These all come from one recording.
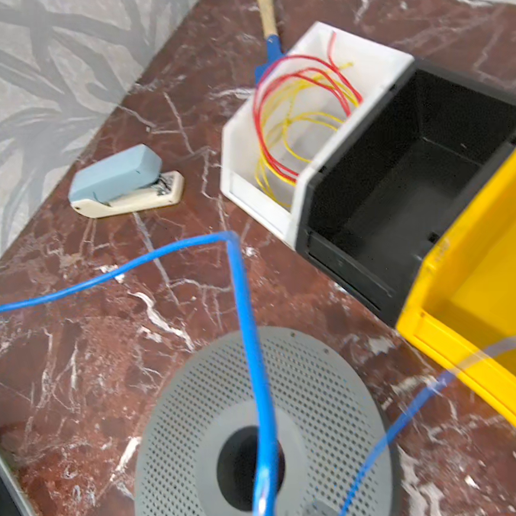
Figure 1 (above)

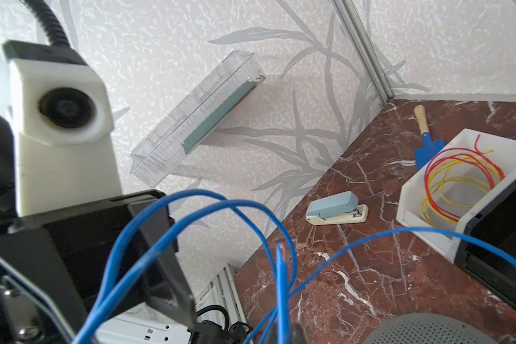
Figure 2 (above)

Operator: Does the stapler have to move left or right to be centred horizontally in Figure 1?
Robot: right
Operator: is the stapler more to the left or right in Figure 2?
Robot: right
